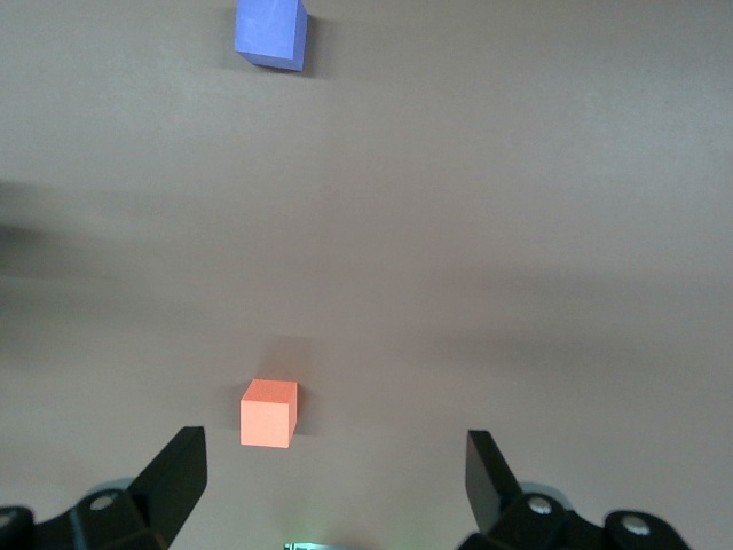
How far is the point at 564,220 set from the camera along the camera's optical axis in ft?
1.77

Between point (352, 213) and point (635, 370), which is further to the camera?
point (635, 370)

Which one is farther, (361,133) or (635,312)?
(635,312)

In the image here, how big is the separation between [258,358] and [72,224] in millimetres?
286

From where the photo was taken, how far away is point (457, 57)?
1.625ft

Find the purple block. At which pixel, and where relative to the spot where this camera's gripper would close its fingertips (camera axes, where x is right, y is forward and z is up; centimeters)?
(272, 33), offset (-8.6, 27.4, 30.1)

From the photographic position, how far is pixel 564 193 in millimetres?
531

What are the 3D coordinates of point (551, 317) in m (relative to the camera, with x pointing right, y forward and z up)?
(0.235, 0.571, -0.053)

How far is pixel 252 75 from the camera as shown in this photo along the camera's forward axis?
1.650 ft

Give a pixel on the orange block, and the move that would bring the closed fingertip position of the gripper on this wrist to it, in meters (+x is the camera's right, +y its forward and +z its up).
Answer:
(270, 413), offset (-0.111, 0.385, -0.109)

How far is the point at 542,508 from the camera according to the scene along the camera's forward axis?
0.10 meters

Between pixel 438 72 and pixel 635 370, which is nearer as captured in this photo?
pixel 438 72

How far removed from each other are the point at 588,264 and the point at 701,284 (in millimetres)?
150

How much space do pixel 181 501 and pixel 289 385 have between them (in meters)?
0.47

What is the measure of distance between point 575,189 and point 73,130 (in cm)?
60.2

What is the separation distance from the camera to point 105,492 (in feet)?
0.38

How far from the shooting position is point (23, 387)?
60.7 centimetres

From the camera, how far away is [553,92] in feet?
1.65

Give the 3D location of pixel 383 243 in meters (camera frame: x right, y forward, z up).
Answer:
(0.017, 0.550, 0.041)
